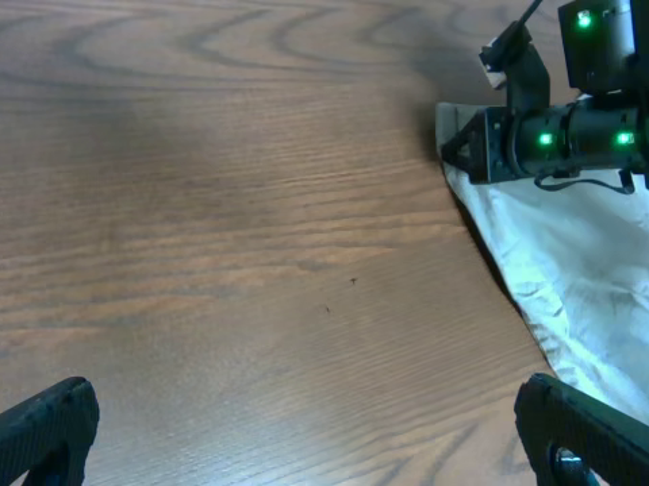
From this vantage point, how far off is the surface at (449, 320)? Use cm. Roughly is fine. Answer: 44 centimeters.
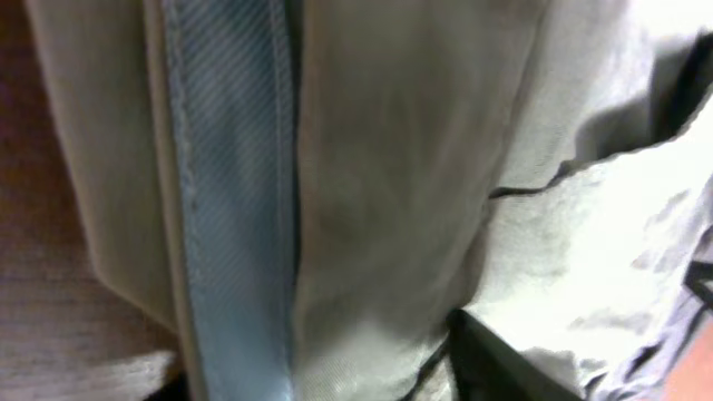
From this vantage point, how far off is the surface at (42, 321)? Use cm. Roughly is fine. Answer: 7 centimeters.
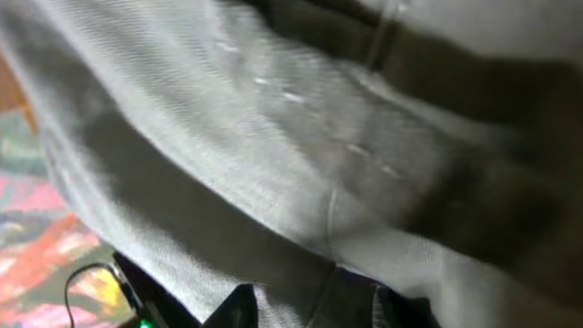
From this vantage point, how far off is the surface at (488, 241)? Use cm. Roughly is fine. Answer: 7 centimeters.
